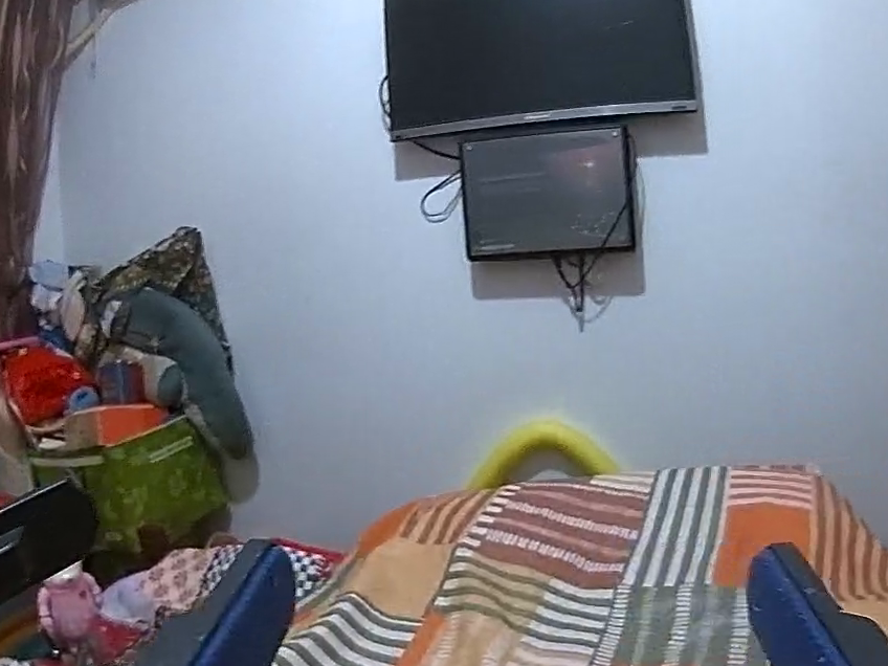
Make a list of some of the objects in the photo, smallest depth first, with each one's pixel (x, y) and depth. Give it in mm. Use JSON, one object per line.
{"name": "small black monitor", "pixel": [555, 192], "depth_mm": 1391}
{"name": "green storage bag", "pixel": [167, 478], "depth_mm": 1551}

